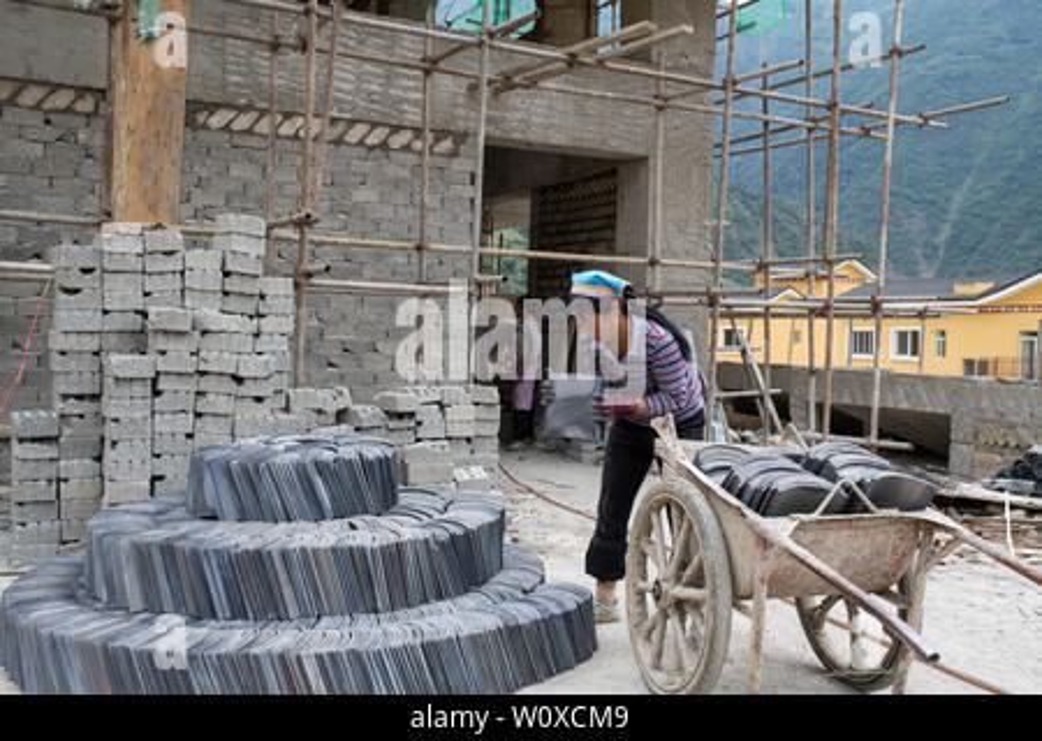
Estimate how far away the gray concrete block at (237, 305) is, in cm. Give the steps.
Edge pixels: (221, 301), (257, 305)
Real size ≈ 24.6 cm
Apparent size = sqrt((257 - 221)^2 + (305 - 301)^2) = 36 px
Focal length ≈ 980 px
Depth = focal length * real size / apparent size = 980 * 24.6 / 36 = 669.7 cm
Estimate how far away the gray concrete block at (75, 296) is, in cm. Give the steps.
Edge pixels: (53, 297), (102, 301)
Real size ≈ 31.1 cm
Apparent size = sqrt((102 - 53)^2 + (301 - 297)^2) = 49 px
Depth = focal length * real size / apparent size = 980 * 31.1 / 49 = 622.0 cm
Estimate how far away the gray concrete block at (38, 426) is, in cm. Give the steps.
Edge pixels: (11, 424), (59, 424)
Real size ≈ 30.7 cm
Apparent size = 59 - 11 = 48 px
Depth = focal length * real size / apparent size = 980 * 30.7 / 48 = 626.8 cm
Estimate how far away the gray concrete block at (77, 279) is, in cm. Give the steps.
Edge pixels: (54, 280), (101, 280)
Real size ≈ 29.7 cm
Apparent size = 101 - 54 = 47 px
Depth = focal length * real size / apparent size = 980 * 29.7 / 47 = 619.3 cm
